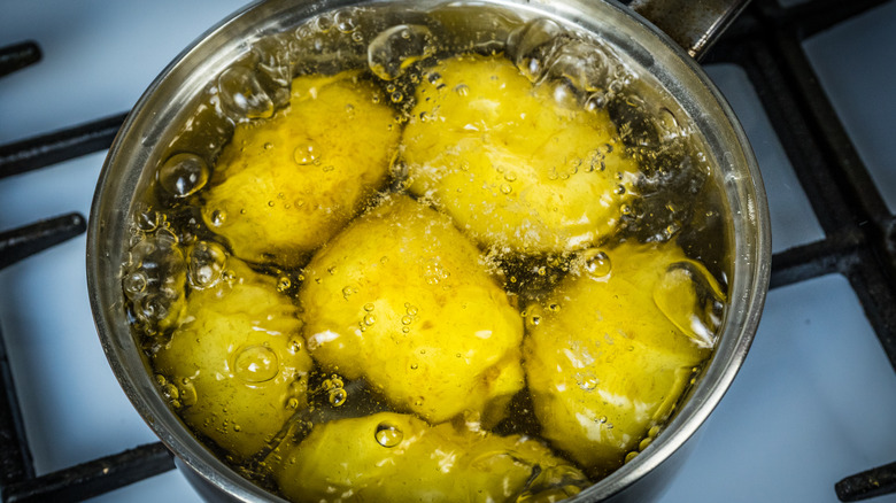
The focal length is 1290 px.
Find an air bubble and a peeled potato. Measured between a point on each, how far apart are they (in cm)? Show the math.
Air bubble: pixel (690, 301), depth ≈ 32.1 cm
Peeled potato: pixel (515, 159), depth ≈ 33.4 cm
Offset in the image plane ≈ 5.7 cm
Depth offset = 33.4 - 32.1 = 1.3 cm
Distance = √(offset in the image plane² + depth offset²) = √(5.7² + 1.3²) = 5.8 cm
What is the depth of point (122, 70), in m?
0.421
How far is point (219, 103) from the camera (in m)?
0.348
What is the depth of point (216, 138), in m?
0.348
